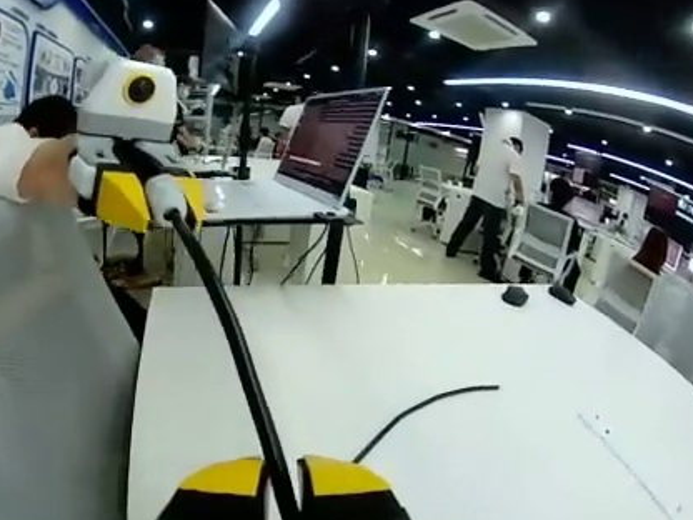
Between the spot at pixel 493,372 and the spot at pixel 229,44, the lens is nearest to the spot at pixel 493,372.
The nearer to the camera, of the spot at pixel 65,214 and the spot at pixel 497,429, is the spot at pixel 65,214.
Out of the spot at pixel 528,257 and the spot at pixel 475,74, the one further from the camera is the spot at pixel 475,74.
